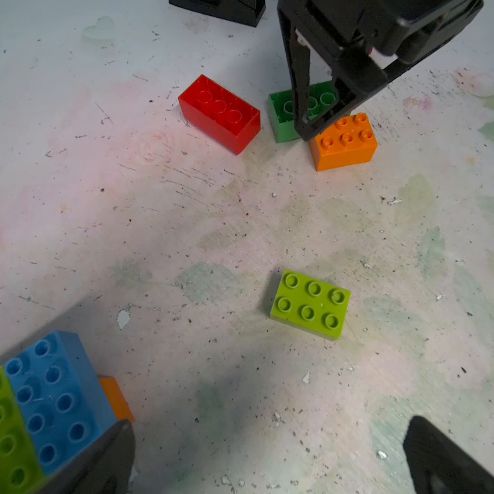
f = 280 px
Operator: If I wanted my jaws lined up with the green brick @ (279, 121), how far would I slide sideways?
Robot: right by 0.8 centimetres
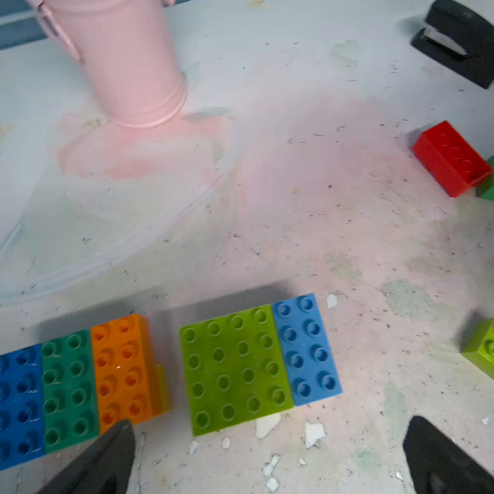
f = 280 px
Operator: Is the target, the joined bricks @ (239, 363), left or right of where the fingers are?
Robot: left
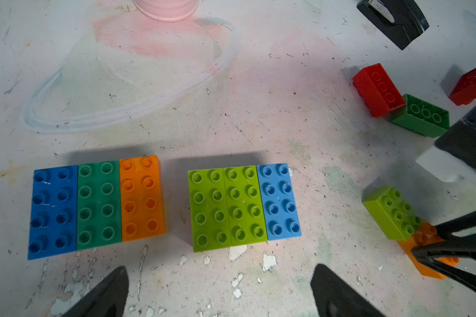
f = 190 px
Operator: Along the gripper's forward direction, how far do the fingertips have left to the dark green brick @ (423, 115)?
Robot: 18.2 centimetres
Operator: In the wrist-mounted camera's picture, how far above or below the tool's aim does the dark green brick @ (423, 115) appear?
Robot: up by 2.8 centimetres
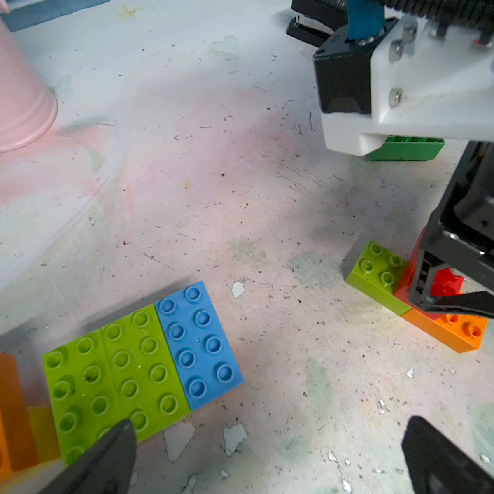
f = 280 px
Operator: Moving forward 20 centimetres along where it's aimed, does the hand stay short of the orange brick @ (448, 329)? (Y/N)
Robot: N
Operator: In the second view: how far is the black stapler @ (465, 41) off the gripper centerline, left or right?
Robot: right by 20.3 centimetres
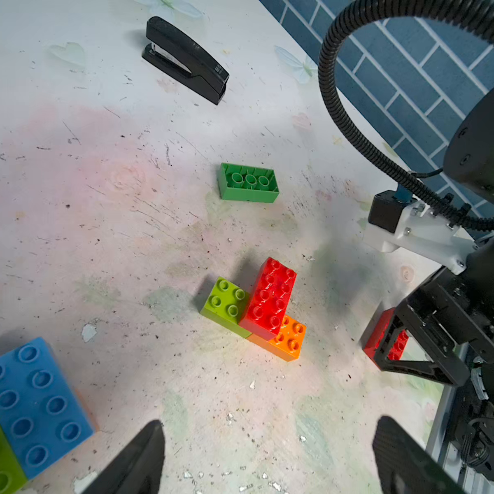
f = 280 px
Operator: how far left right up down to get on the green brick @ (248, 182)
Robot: left by 2.3 centimetres, then up by 2.5 centimetres
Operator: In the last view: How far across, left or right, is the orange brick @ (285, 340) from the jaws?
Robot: right by 1.4 centimetres
